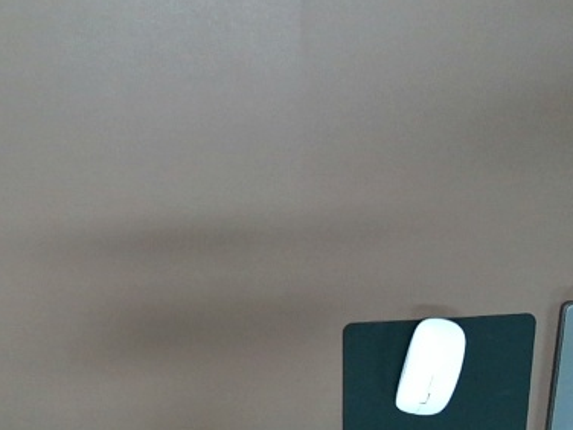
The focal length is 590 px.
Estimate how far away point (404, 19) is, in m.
0.545
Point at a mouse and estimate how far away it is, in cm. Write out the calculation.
Position in the image: (436, 351)
Edges: (406, 360), (459, 375)
Apparent size = √((459 − 406)² + (375 − 360)²) = 55 px
True size ≈ 6.0 cm
Depth = focal length × true size / apparent size = 590 × 6.0 / 55 = 64.4 cm
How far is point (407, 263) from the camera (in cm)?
61.0
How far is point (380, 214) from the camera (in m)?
0.596
